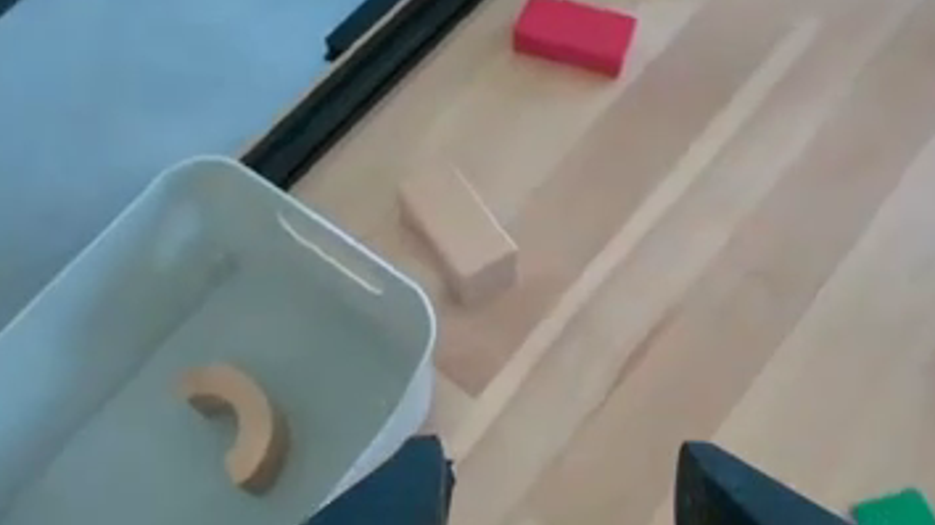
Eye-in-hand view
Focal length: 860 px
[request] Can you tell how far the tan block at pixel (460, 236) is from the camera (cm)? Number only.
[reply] 39.6
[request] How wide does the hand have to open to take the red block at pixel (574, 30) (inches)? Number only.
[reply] 1.4
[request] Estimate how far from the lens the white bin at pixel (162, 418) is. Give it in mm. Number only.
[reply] 393
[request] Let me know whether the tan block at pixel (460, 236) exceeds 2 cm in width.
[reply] Yes
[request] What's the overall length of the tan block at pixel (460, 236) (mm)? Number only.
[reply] 68
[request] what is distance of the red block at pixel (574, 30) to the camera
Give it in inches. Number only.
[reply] 18.0
